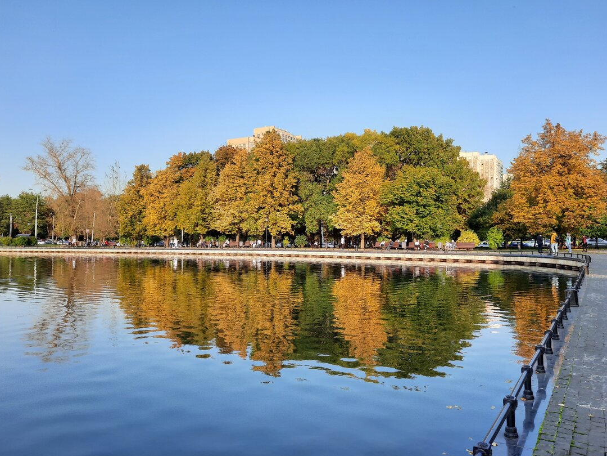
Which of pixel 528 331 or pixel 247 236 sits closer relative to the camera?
pixel 528 331

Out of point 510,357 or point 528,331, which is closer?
point 510,357

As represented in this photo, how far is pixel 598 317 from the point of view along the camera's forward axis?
14.8 m

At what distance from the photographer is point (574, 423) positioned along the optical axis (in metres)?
6.98

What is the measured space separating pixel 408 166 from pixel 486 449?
59.8 metres

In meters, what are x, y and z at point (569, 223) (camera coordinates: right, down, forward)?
(24.41, -0.44, 44.32)

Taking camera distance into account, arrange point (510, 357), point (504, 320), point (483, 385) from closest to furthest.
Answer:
point (483, 385) → point (510, 357) → point (504, 320)

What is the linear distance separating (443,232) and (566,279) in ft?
96.4

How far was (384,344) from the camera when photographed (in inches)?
548

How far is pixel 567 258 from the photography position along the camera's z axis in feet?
128

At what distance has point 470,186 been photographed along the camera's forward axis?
66921mm

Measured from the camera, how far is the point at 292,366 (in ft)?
39.0

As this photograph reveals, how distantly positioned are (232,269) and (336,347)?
2860 centimetres

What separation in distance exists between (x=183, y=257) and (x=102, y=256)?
13.5 m

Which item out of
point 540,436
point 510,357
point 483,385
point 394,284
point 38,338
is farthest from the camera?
point 394,284

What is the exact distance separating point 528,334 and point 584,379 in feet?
21.3

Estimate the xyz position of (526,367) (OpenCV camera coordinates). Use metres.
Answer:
(3.45, 2.16, 7.49)

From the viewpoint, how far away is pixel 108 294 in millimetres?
24981

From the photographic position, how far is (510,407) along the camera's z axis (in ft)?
20.4

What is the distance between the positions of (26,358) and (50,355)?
554 millimetres

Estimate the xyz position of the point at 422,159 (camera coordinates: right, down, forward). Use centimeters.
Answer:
(1653, -945, 6685)

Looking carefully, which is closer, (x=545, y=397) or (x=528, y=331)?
(x=545, y=397)

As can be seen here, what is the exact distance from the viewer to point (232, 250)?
63193mm
